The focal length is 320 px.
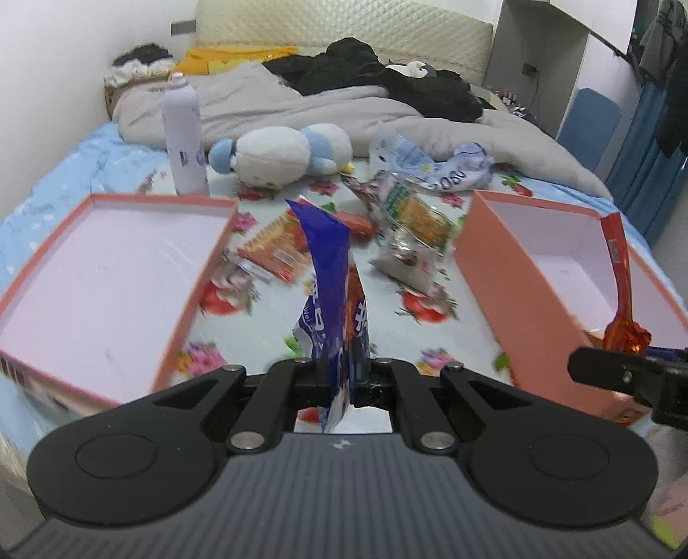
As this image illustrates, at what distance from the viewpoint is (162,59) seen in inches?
55.69

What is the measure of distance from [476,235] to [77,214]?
670 millimetres

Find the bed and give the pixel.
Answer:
(52, 181)

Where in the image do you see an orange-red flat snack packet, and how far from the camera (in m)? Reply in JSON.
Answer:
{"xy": [275, 254], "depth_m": 0.443}

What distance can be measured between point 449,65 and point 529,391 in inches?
79.57

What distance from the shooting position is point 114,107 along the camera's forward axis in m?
1.31

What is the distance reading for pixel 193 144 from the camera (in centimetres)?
42.7

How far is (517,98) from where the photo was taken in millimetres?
1799

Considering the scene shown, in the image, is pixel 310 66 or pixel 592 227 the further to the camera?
pixel 310 66

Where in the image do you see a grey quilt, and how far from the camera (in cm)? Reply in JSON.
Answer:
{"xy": [267, 99], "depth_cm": 80.7}

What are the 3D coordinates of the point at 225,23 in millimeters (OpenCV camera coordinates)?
(-688, -1445, 1383)

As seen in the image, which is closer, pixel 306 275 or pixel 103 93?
pixel 306 275

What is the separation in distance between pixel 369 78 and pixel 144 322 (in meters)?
0.89

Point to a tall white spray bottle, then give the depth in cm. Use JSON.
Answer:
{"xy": [183, 138], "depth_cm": 41.0}

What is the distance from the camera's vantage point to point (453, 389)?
0.08 metres

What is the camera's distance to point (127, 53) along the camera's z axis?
51.56 inches

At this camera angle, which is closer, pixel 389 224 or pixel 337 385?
pixel 337 385

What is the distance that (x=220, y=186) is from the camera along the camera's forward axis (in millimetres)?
564

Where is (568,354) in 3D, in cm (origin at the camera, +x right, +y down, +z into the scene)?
(22.0, 8.3, 24.9)

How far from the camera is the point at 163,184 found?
1.806 ft

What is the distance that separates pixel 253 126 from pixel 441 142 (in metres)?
0.45
